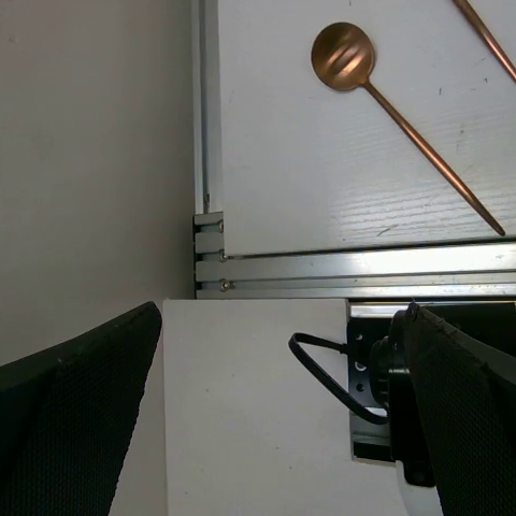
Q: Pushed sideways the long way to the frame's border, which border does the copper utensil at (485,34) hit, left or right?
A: left
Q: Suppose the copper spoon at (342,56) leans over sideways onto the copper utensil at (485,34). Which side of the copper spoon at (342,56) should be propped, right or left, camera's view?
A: right
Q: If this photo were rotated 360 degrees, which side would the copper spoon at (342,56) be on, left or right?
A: right
